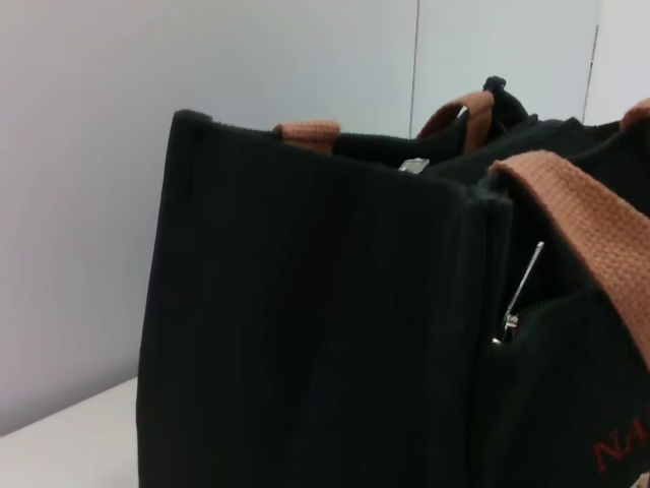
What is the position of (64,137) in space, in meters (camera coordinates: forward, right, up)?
(0.359, -0.146, 0.063)

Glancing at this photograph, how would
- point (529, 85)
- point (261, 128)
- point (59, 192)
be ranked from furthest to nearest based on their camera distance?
1. point (529, 85)
2. point (261, 128)
3. point (59, 192)

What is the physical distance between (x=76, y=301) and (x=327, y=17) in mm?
270

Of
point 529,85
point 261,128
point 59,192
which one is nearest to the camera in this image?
point 59,192

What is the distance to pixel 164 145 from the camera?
40.4cm

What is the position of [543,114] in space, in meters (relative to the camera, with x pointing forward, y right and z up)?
(0.781, 0.282, 0.166)

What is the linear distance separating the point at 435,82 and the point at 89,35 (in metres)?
0.34

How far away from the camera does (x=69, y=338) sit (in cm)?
40.0

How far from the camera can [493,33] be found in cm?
63.8

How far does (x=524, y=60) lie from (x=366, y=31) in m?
0.28

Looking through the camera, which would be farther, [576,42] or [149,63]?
[576,42]

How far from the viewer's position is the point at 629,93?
82.8 cm

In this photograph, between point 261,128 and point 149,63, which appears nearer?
point 149,63

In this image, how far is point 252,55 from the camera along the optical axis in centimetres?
43.0

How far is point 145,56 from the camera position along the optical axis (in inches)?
14.85

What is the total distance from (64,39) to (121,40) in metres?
0.03

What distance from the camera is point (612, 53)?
2.707 ft

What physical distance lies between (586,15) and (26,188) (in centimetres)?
71.8

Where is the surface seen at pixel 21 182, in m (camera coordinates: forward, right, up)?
(0.350, -0.166, 0.036)

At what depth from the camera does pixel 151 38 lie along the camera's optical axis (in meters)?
0.38

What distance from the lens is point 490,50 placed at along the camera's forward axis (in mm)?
642

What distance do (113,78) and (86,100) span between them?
20 millimetres

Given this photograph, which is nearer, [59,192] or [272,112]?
[59,192]
